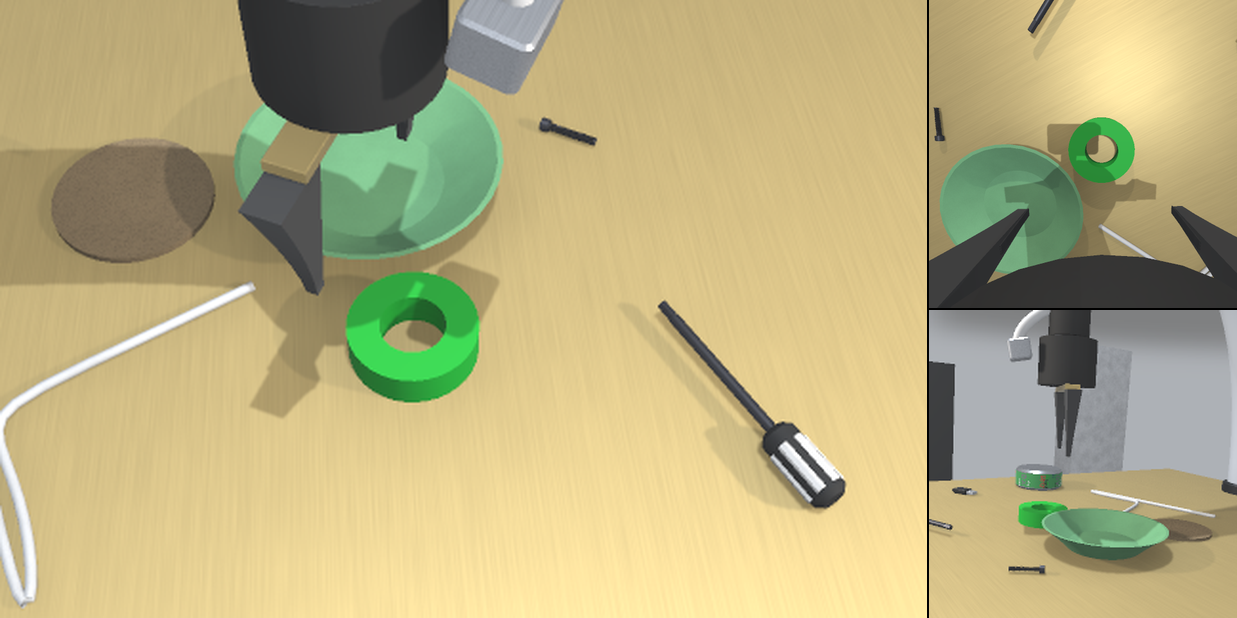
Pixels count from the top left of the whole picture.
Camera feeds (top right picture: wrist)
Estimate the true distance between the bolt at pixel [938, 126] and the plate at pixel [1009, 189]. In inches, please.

Close to 3.7 inches.

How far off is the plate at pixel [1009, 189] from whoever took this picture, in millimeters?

219 millimeters, roughly.

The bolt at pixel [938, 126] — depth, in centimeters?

I'd say 21.0 centimeters.

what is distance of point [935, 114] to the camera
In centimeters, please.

The depth is 20.9 centimeters.

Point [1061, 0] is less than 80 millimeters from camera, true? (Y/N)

N

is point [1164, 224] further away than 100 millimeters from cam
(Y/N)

Y

